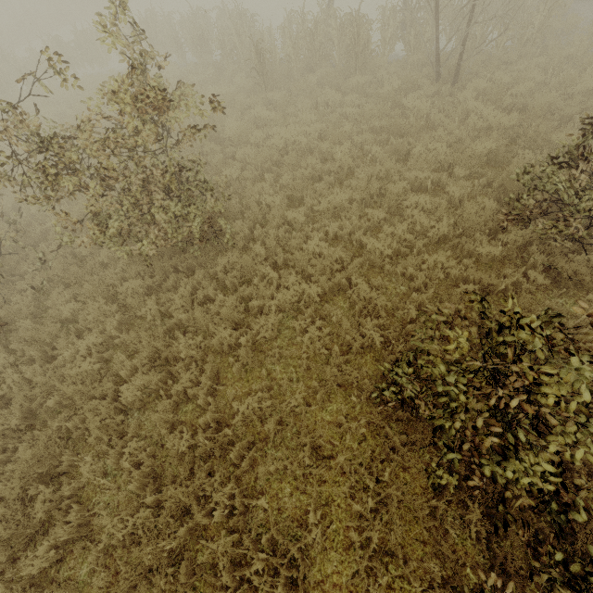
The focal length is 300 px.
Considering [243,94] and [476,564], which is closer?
[476,564]

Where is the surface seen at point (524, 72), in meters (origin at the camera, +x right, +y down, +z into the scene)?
(7.05, -6.90, 9.15)

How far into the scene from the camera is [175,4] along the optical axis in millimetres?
26453

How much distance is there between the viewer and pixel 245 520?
4082mm

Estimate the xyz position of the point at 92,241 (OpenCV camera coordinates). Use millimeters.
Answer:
(-3593, -970, 5215)

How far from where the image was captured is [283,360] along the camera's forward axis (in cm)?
537

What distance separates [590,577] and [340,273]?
5.03 meters

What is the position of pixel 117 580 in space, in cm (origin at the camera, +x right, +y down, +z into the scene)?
(-241, 381, 398)

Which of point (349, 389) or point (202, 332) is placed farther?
point (202, 332)

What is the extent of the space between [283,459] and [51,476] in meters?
3.87

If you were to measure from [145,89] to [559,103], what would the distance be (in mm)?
10243

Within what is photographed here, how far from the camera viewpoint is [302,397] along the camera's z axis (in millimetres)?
4984

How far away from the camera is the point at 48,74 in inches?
664

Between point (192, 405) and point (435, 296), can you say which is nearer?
point (192, 405)

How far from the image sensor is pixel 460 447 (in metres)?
2.85

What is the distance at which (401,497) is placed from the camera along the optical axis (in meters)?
3.71

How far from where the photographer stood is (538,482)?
2527 millimetres

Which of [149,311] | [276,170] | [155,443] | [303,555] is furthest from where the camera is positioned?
[276,170]

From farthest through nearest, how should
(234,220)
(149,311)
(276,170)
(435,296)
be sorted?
(276,170) → (234,220) → (149,311) → (435,296)

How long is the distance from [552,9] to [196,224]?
43.4 ft

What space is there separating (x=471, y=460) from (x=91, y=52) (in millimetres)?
25285

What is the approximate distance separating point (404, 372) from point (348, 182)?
213 inches

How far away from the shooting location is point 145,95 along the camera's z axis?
4102mm
